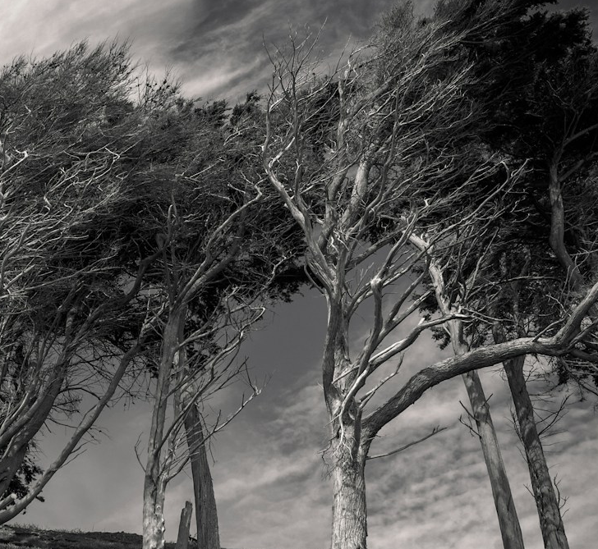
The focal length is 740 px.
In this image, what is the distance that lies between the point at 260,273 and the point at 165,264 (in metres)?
2.35

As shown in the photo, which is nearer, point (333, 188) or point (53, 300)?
point (333, 188)

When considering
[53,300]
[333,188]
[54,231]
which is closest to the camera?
[333,188]

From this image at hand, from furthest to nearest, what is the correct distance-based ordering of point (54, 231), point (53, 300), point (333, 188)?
point (53, 300) > point (54, 231) > point (333, 188)

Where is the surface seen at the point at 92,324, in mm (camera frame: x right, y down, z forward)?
(-5258, 1270, 18412)

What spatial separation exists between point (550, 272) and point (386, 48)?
24.7ft

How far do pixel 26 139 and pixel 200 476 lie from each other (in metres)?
8.48

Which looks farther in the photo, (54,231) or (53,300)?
(53,300)

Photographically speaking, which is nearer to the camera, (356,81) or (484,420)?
(356,81)

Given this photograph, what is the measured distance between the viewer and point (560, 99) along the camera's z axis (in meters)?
15.9

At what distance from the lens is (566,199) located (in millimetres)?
17016

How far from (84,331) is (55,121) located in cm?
534

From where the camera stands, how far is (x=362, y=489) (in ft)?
36.2

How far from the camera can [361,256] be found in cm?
1392

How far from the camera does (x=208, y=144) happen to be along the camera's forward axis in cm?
1672

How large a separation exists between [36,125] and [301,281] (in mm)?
7178

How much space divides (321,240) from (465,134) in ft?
15.1

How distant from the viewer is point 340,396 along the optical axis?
11.6m

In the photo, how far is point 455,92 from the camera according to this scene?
1340 cm

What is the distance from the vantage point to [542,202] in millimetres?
16939

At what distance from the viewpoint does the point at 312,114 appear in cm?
1333

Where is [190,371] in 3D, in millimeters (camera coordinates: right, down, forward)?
(-2540, 2248, 17011)

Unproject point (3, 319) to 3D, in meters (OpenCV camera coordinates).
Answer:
(-6.92, 1.06, 16.80)
